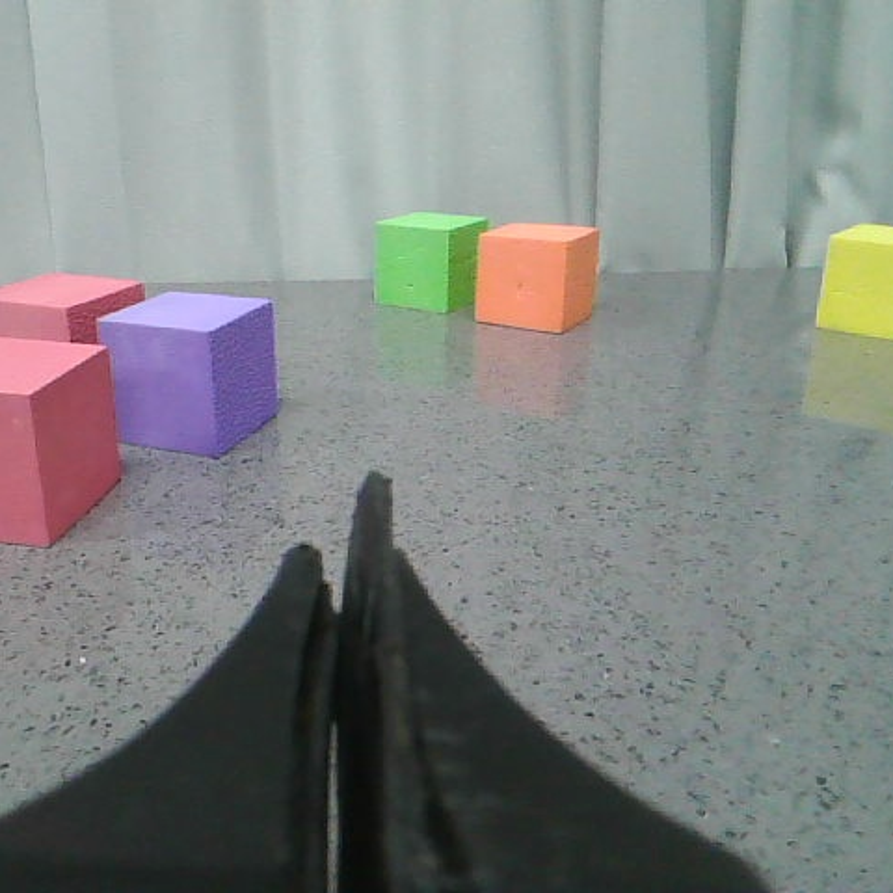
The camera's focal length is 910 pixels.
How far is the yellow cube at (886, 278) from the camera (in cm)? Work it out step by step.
True size ~ 7.1 cm
Opposite edges: (880, 338), (892, 227)
Size in the image = sqrt((892 - 880)**2 + (338 - 227)**2) = 112 px
Distance from the camera = focal length * true size / size in the image = 910 * 7.1 / 112 = 57.7 cm
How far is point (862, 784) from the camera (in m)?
0.222
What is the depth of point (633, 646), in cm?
27.6
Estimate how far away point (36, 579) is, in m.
0.318
